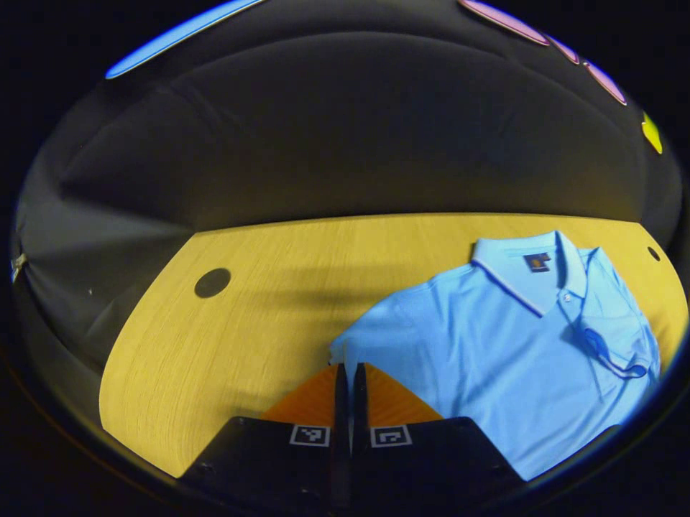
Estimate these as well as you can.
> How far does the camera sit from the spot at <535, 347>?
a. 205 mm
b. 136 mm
b
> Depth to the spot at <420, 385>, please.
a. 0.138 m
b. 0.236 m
a
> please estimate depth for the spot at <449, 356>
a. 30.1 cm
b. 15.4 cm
b
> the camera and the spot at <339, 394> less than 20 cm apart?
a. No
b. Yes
b
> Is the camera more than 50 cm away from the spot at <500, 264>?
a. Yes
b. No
b
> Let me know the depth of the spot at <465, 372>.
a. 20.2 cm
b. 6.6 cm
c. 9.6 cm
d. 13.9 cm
d
